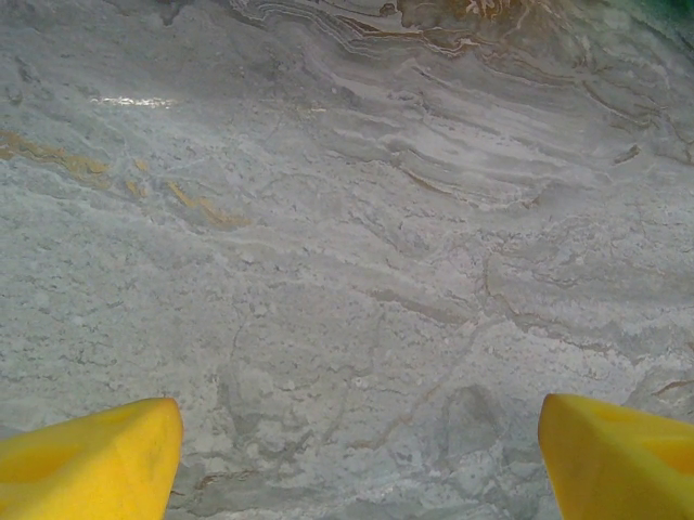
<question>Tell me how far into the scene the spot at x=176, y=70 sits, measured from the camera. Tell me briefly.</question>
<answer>The spot at x=176, y=70 sits about 170 mm away.</answer>
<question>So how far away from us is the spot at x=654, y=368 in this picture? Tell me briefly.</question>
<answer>The camera is 223 mm from the spot at x=654, y=368.</answer>
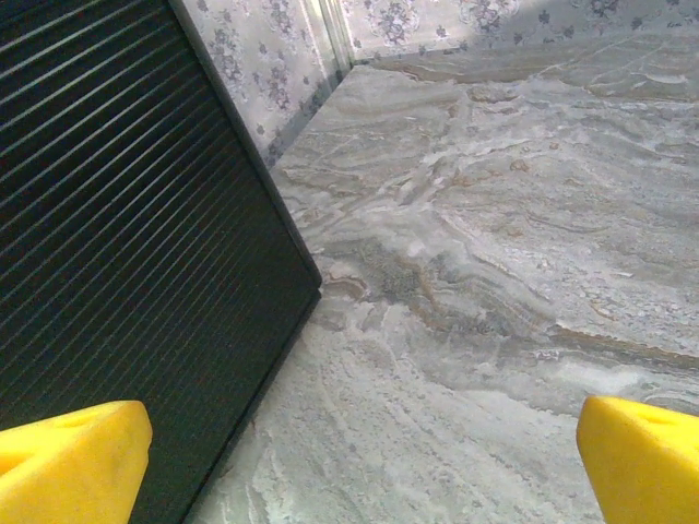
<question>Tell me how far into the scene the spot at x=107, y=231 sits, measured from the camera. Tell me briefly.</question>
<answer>The spot at x=107, y=231 sits about 147 mm away.</answer>
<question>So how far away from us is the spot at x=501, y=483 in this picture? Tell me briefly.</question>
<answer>The camera is 184 mm from the spot at x=501, y=483.</answer>
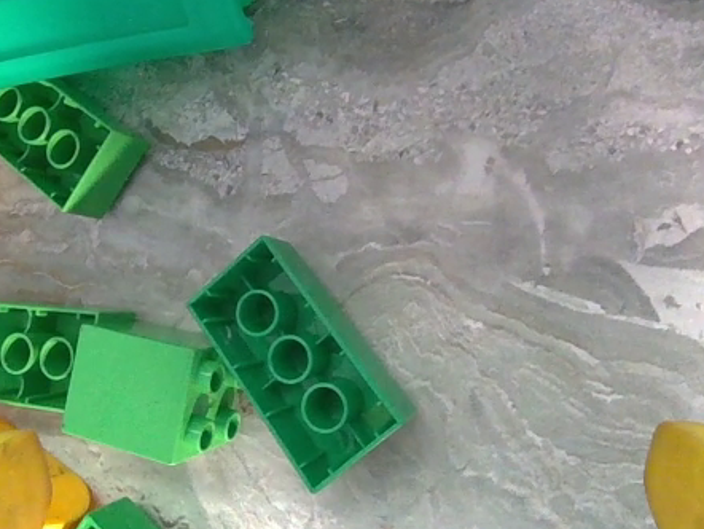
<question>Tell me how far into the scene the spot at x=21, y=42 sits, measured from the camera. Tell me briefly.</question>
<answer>The spot at x=21, y=42 sits about 188 mm away.</answer>
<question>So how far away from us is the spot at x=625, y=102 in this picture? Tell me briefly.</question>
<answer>The camera is 172 mm from the spot at x=625, y=102.</answer>
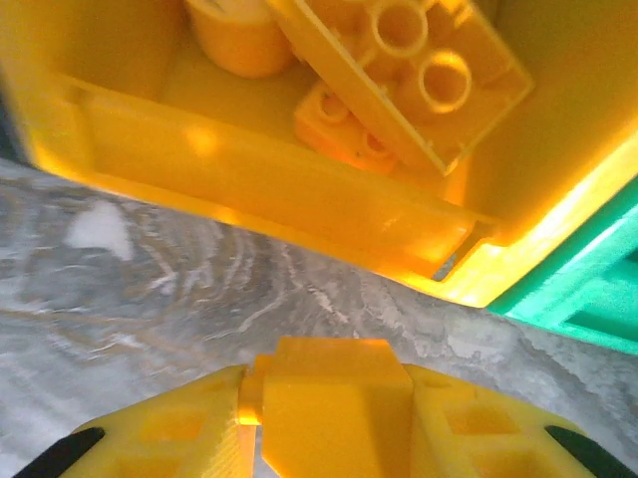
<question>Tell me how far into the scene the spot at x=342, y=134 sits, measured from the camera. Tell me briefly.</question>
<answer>The spot at x=342, y=134 sits about 108 mm away.</answer>
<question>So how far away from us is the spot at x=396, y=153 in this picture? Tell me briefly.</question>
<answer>The camera is 101 mm from the spot at x=396, y=153.</answer>
